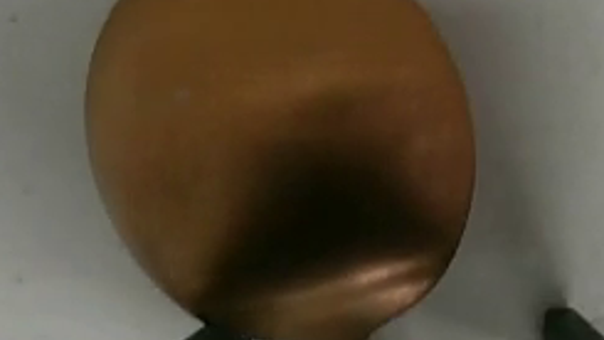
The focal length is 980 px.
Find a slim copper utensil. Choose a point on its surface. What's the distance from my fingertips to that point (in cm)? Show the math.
Where the fingertips would meet: pixel (397, 333), depth: about 14.9 cm
Slim copper utensil: pixel (282, 139), depth: about 11.5 cm
Ahead = object depth - fingertip depth = 11.5 - 14.9 = -3.4 cm
Right of the fingertips: about -1.2 cm
Down from the fingertips: about -2.7 cm
Straight-line distance = sqrt(ahead^2 + right^2 + down^2) = sqrt((-3.4)^2 + (-1.2)^2 + (-2.7)^2) = 4.5 cm
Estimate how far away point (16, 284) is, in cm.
15.0
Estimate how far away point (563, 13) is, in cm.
11.8
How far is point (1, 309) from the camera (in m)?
0.153
